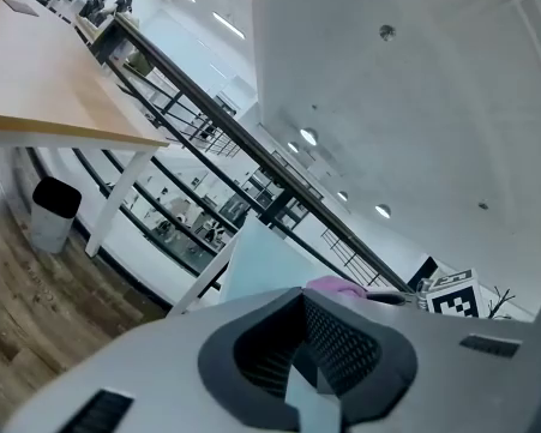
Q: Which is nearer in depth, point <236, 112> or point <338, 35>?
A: point <338, 35>
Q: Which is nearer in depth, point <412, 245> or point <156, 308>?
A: point <156, 308>
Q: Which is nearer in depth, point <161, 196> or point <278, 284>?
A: point <278, 284>
